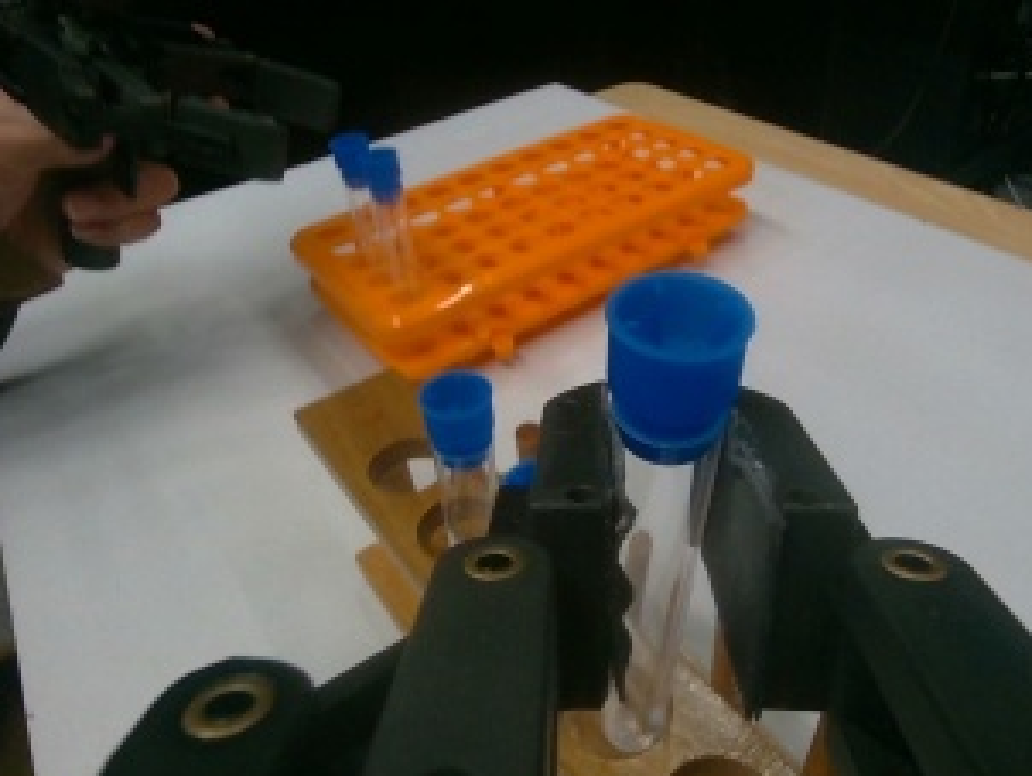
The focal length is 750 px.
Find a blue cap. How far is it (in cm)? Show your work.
Location: (681, 316)
Endpoints: (680, 271), (680, 463)
Size in pixels = 463 − 271 = 192 px
True size ≈ 2.0 cm
Depth = focal length × true size ÷ size in pixels = 750 × 2.0 ÷ 192 = 7.8 cm
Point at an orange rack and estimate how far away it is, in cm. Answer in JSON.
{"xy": [606, 203], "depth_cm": 40.3}
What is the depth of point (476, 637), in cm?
6.1
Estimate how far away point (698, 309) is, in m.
0.074
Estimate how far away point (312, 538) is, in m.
0.302
